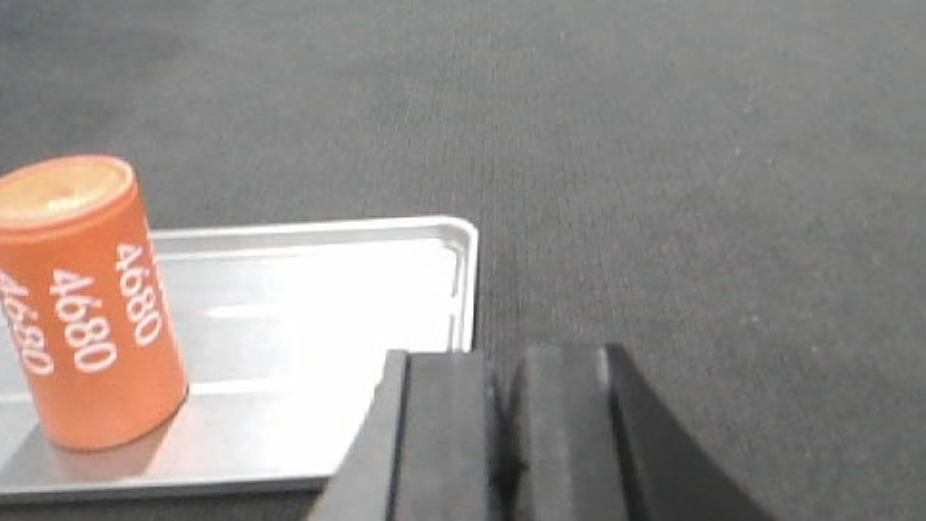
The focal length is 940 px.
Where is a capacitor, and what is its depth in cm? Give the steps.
Pixel: (81, 300)
Endpoints: (41, 163), (134, 441)
Apparent size = sqrt((134 - 41)^2 + (441 - 163)^2) = 293 px
Actual size: about 9.3 cm
Depth = focal length * actual size / apparent size = 940 * 9.3 / 293 = 29.8 cm
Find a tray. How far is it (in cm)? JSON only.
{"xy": [323, 321], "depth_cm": 35.1}
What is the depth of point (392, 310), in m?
0.355
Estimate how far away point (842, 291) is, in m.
0.351
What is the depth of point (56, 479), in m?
0.287
